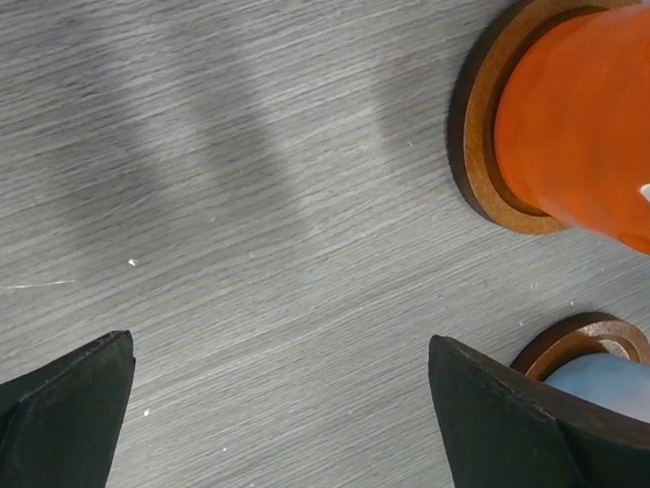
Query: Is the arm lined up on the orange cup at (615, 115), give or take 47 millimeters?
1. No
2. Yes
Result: 1. No
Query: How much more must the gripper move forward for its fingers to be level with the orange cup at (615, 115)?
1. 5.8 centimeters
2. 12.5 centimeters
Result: 1. 5.8 centimeters
